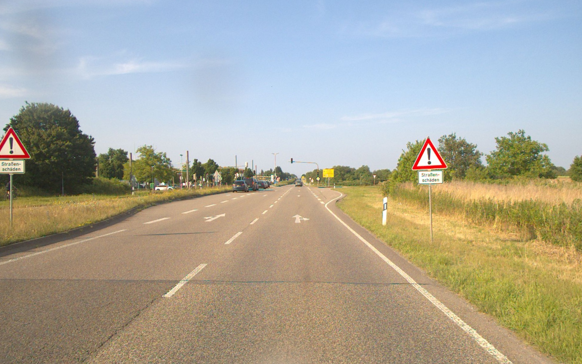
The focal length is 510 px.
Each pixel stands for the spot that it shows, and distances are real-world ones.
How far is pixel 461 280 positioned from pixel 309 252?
4198mm

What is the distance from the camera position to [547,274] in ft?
27.7

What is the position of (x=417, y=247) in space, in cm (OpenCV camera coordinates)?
(273, 134, 1097)

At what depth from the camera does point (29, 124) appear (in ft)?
193

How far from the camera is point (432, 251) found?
1000 cm

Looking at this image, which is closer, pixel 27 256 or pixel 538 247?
pixel 27 256

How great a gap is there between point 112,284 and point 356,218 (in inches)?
546

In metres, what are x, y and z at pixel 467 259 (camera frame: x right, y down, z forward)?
(3.28, 1.37, 9.45)

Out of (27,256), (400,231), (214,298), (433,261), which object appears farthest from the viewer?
(400,231)

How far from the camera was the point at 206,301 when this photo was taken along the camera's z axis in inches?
252

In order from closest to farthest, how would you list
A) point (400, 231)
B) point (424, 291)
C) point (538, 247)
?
1. point (424, 291)
2. point (538, 247)
3. point (400, 231)

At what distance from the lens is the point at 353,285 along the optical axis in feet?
24.8

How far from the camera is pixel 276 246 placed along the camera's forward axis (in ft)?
38.5

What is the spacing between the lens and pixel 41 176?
57978 millimetres

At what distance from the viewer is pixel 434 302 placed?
21.5 ft

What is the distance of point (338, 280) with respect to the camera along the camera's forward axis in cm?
800

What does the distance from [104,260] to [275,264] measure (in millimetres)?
3227

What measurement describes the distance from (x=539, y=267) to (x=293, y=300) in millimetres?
4892

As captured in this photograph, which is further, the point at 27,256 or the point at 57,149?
the point at 57,149

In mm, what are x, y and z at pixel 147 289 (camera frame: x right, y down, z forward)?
(-1960, 1410, 7042)

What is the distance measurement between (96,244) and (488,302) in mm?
9052

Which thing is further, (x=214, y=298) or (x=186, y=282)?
(x=186, y=282)

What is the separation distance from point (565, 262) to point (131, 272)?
26.6ft
